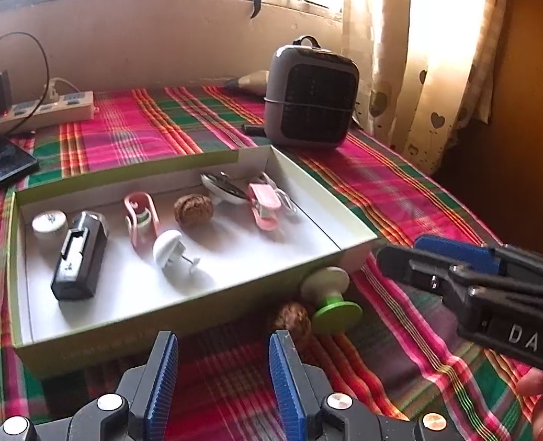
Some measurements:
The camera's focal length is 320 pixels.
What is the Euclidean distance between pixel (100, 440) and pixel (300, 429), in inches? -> About 1.9 in
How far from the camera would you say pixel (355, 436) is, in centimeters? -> About 6.1 cm
